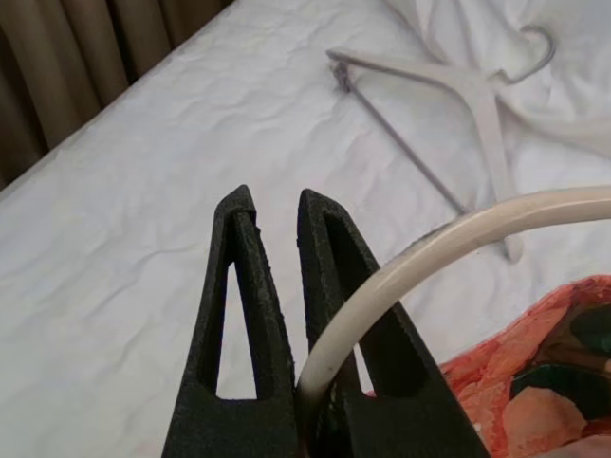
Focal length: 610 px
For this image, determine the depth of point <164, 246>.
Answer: It's 77.9 cm away.
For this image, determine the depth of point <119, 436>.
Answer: It's 60.6 cm away.
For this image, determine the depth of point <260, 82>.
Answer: It's 98.3 cm away.
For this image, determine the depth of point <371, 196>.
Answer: It's 82.3 cm away.
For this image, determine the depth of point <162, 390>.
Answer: It's 64.1 cm away.
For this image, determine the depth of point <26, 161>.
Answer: It's 163.3 cm away.
